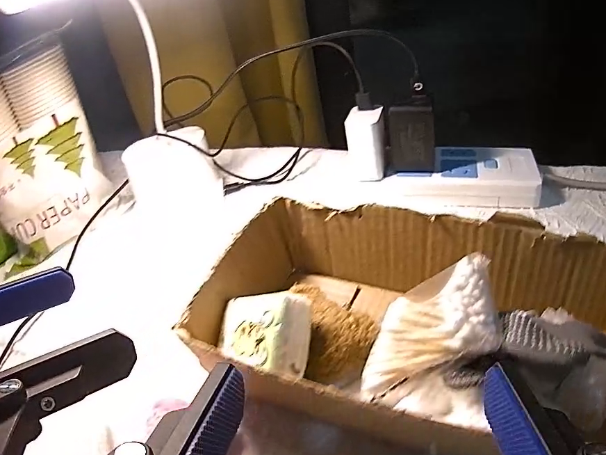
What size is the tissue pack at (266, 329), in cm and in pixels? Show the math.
Real size ≈ 4.2 cm
Edges: (259, 369), (273, 293)
Apparent size = √((273 - 259)² + (369 - 293)²) = 77 px
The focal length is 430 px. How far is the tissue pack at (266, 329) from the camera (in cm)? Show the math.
Distance from the camera = focal length · real size / apparent size = 430 · 4.2 / 77 = 23.5 cm
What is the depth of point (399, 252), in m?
0.29
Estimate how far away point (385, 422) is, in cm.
18.4
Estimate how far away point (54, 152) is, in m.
0.34
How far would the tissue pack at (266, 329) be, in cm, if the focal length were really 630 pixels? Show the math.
Distance from the camera = focal length · real size / apparent size = 630 · 4.2 / 77 = 34.4 cm
